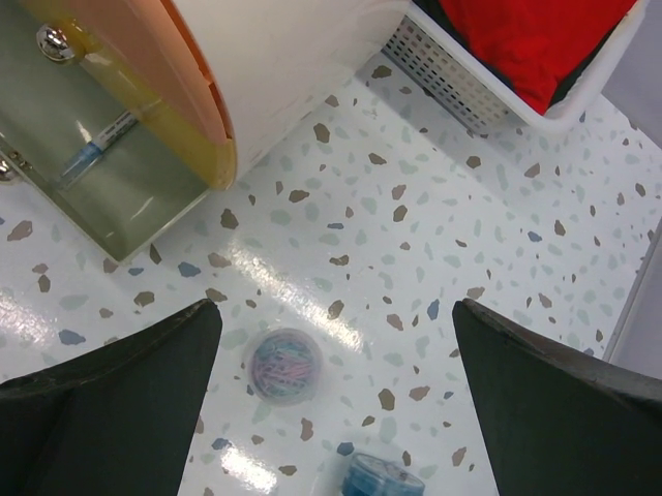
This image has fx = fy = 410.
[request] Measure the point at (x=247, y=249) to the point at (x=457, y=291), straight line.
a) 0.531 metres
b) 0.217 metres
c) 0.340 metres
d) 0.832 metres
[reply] b
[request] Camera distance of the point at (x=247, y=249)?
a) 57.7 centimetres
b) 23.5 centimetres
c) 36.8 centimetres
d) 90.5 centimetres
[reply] c
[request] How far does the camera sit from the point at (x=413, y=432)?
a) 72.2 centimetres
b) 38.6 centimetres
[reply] b
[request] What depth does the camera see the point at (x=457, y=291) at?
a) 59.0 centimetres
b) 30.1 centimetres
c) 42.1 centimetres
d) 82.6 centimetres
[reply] c
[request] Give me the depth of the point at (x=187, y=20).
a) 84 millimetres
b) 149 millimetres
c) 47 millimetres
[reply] b
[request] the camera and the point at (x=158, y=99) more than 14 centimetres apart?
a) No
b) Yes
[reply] b
